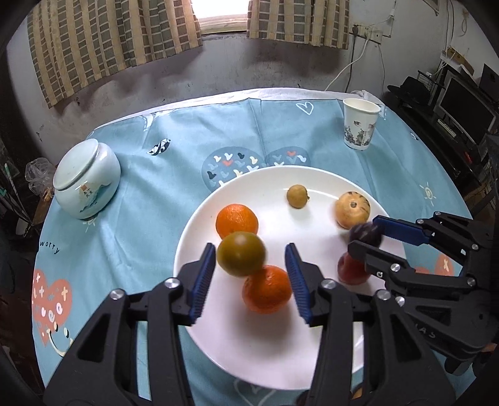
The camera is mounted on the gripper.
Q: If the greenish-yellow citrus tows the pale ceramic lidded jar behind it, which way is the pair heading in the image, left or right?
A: right
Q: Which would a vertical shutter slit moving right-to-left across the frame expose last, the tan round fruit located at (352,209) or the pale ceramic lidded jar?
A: the pale ceramic lidded jar
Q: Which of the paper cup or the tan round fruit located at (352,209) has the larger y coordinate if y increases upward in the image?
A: the paper cup
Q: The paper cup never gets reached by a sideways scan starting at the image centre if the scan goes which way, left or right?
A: left
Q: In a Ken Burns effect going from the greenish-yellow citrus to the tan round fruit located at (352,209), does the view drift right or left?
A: right
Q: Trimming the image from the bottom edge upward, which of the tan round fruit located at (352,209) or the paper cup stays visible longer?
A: the paper cup
